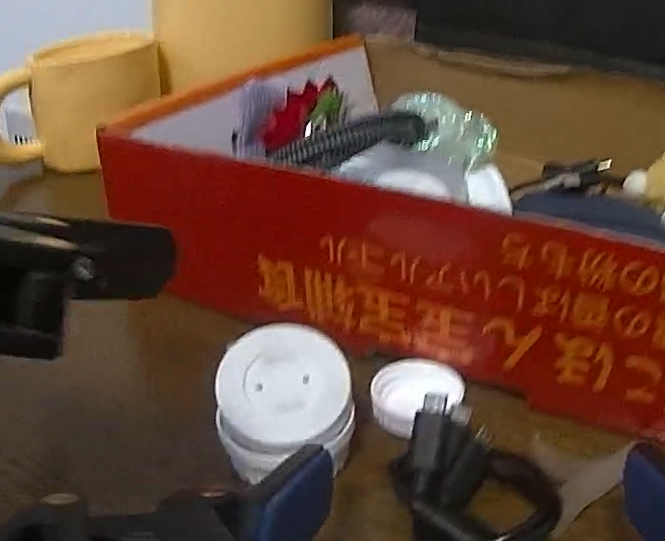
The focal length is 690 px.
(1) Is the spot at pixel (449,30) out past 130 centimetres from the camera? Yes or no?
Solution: No
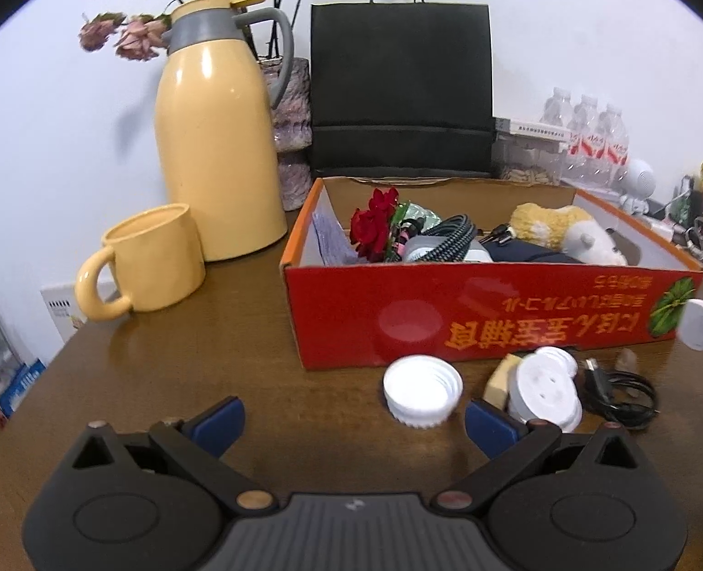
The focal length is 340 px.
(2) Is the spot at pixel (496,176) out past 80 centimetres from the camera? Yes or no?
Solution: No
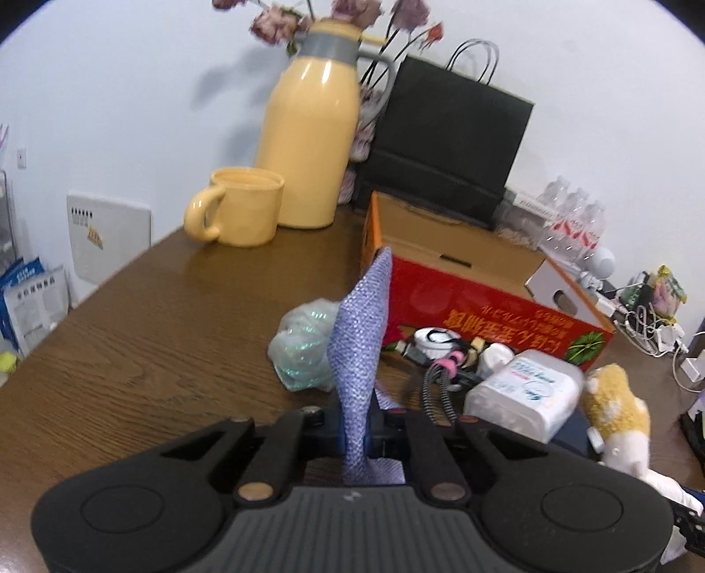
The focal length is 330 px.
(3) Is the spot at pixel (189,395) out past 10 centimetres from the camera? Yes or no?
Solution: Yes
